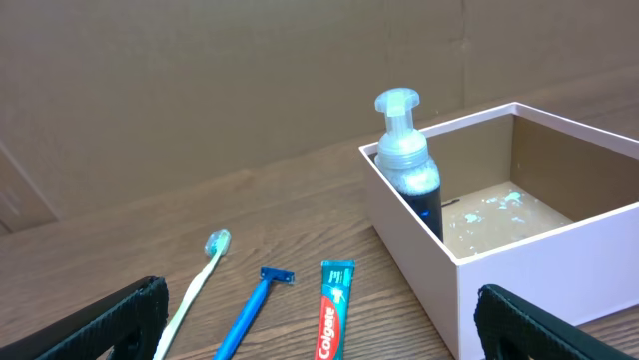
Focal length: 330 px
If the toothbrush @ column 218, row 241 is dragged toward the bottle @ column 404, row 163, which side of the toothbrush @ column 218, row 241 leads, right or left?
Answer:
right
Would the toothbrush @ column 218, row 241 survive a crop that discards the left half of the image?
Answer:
no
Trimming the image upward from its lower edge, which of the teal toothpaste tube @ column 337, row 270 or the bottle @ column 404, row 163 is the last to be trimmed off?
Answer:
the bottle
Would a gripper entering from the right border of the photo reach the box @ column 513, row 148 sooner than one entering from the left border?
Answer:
yes
